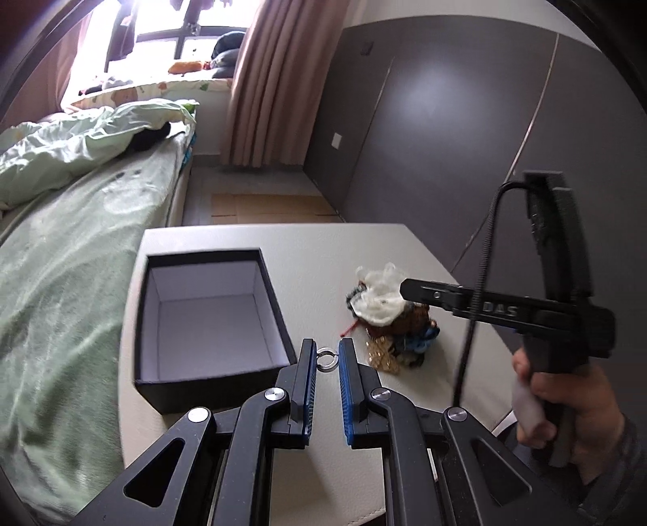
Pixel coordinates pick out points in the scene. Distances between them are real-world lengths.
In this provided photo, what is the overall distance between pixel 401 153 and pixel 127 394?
1039 millimetres

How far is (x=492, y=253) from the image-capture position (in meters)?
0.585

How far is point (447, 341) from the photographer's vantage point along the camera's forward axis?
0.861 ft

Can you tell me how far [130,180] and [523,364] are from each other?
25.48 inches

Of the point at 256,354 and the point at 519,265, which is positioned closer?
the point at 256,354

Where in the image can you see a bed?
[72,226]

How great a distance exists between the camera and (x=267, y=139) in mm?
1395

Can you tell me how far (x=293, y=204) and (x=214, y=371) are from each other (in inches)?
49.20

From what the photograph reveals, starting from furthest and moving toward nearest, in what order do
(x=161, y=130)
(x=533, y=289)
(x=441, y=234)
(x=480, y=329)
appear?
(x=441, y=234)
(x=161, y=130)
(x=533, y=289)
(x=480, y=329)

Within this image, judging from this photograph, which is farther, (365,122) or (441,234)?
(365,122)

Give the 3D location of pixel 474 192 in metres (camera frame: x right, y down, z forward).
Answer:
(0.443, -0.263, 0.611)

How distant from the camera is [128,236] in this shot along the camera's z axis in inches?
10.19

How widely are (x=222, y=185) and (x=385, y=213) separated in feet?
3.175

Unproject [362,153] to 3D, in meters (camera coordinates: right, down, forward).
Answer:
(0.180, -0.611, 1.077)

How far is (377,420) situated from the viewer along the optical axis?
0.069m

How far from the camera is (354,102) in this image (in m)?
1.069

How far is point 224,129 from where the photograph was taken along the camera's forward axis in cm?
127.7

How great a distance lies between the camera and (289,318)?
0.237 meters
